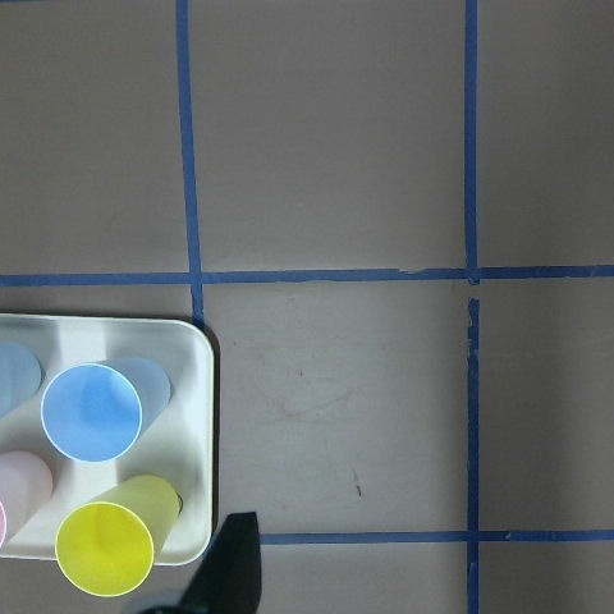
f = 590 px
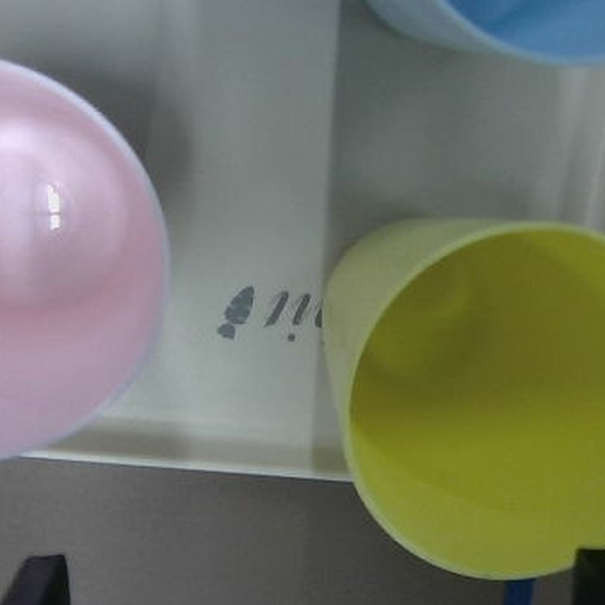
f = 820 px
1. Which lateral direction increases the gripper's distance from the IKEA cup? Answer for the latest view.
left
